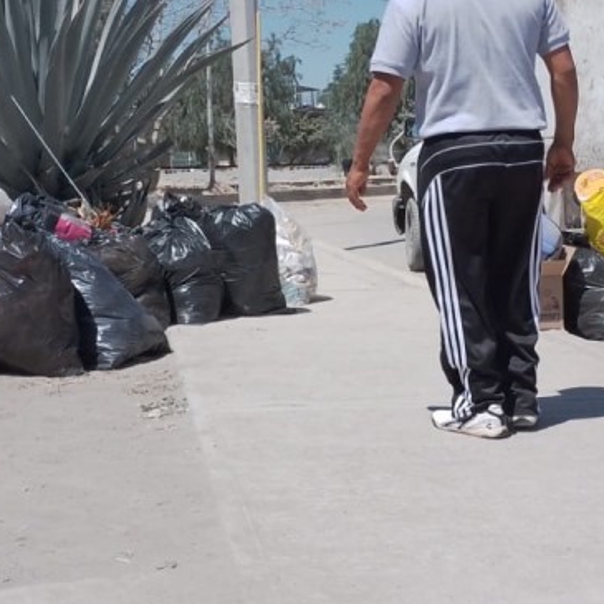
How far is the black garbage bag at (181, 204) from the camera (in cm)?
798.4
